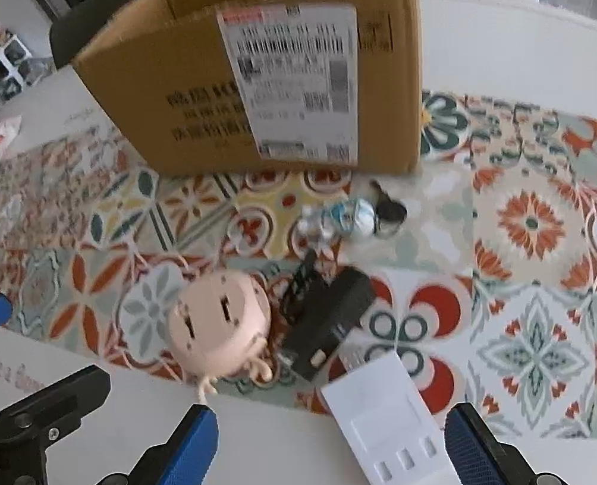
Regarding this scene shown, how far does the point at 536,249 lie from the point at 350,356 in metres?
0.14

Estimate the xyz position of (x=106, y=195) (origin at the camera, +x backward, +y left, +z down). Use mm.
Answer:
(-346, 200, -57)

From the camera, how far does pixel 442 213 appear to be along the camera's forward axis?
240mm

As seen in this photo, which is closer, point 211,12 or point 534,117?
point 211,12

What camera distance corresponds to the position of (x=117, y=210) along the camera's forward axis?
32.9 centimetres

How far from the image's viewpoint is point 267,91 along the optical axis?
0.21 metres

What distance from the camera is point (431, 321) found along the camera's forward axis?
20.5cm

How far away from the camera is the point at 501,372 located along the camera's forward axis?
7.07 inches

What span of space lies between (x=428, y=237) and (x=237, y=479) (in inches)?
7.81

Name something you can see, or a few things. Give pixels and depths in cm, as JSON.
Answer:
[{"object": "white flat box", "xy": [388, 428], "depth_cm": 16.7}, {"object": "black clip", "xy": [302, 282], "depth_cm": 23.0}, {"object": "open cardboard box", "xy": [266, 77], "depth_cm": 20.2}, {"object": "black adapter", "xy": [329, 324], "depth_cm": 19.4}, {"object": "pink round toy", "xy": [222, 327], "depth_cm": 20.0}]

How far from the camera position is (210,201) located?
0.971 feet

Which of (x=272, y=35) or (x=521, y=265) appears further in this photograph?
(x=521, y=265)

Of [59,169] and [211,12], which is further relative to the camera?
[59,169]

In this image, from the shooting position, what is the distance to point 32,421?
0.272 ft

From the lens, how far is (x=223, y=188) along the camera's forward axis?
0.30 metres

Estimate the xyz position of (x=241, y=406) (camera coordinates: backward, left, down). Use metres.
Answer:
(-0.209, 0.037, 0.100)

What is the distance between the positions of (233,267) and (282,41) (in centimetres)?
15.5

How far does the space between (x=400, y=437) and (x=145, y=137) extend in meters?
0.28
